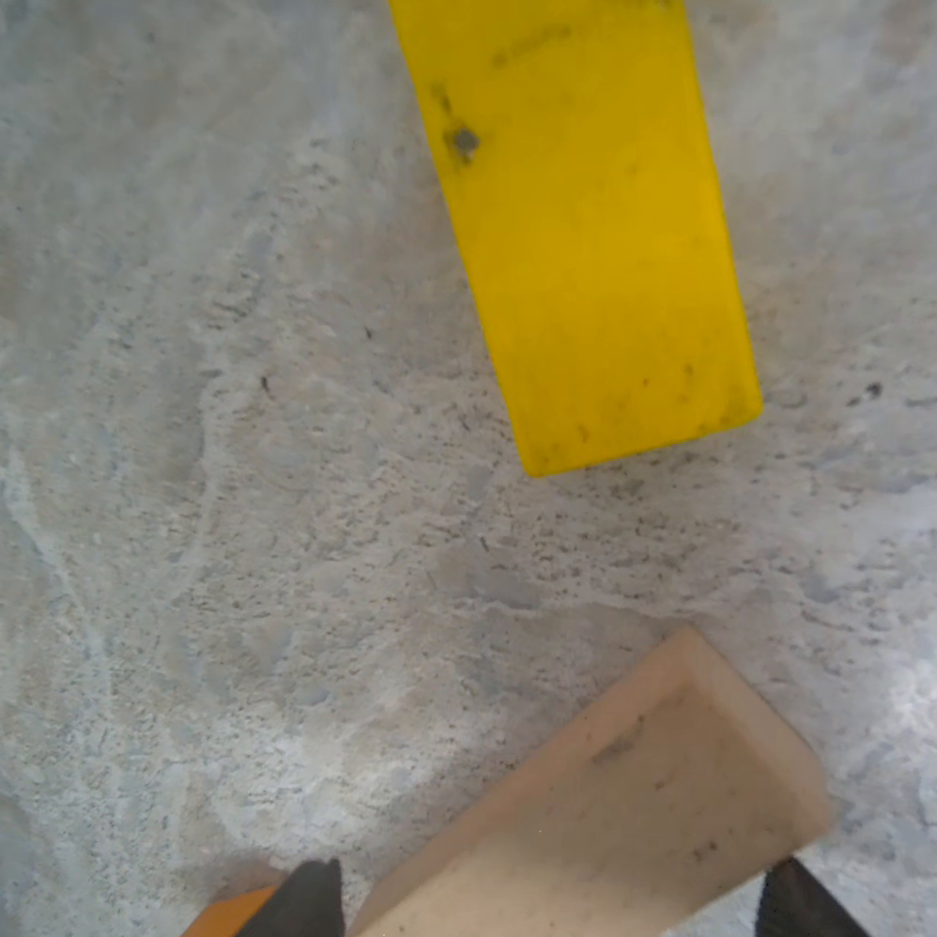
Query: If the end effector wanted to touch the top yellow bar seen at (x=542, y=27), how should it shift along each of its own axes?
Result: Left 0.1 cm, up 10.1 cm, forward 1.6 cm
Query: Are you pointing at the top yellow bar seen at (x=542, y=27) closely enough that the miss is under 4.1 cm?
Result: No
